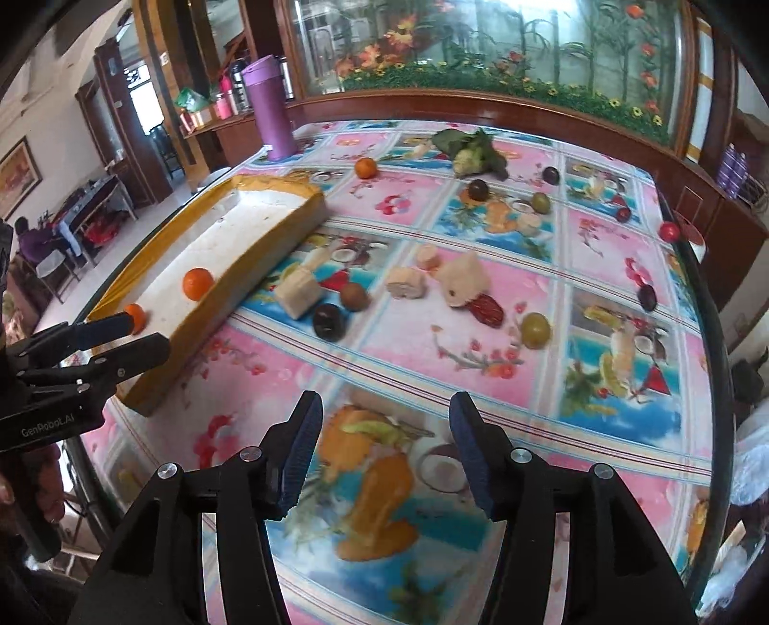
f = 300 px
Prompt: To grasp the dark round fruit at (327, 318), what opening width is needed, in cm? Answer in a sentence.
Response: From the image, the width of the dark round fruit at (327, 318) is estimated at 2.3 cm.

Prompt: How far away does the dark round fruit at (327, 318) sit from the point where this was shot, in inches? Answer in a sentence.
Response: In this image, the depth of the dark round fruit at (327, 318) is roughly 8.1 in.

